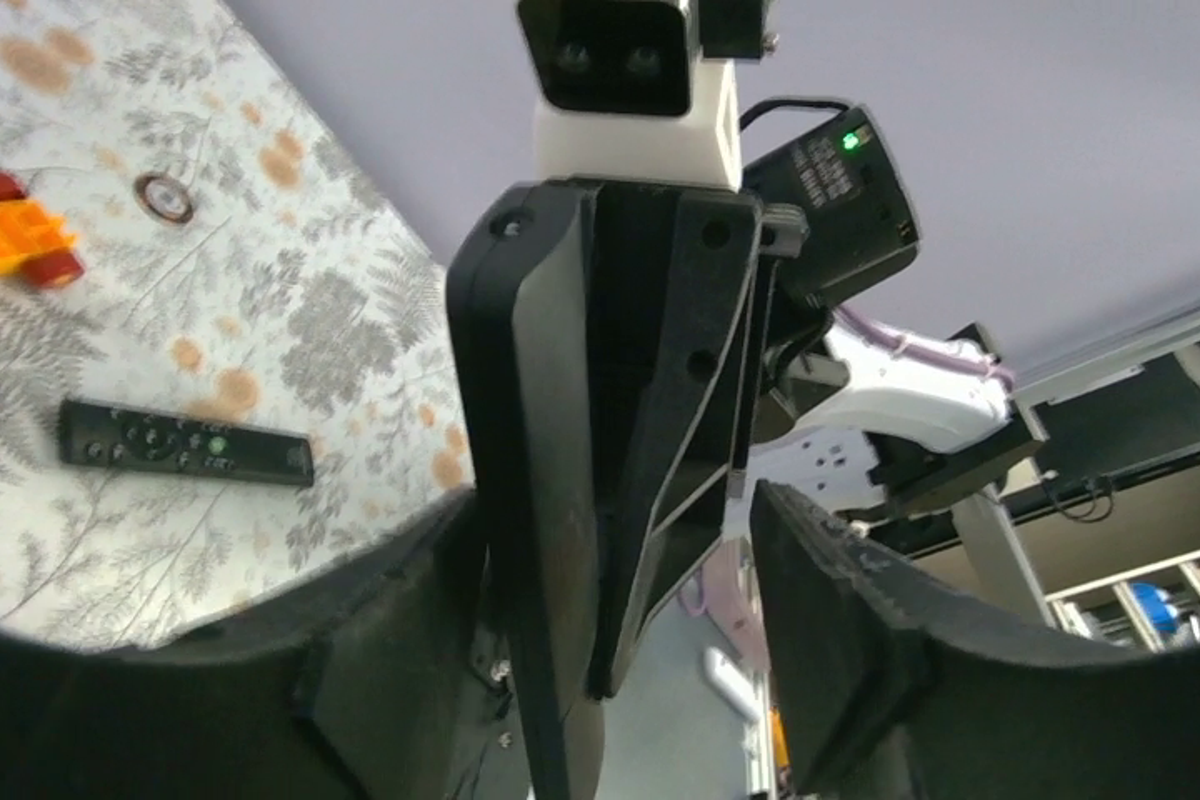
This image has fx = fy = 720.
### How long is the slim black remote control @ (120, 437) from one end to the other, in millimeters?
149 mm

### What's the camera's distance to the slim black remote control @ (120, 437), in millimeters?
398 mm

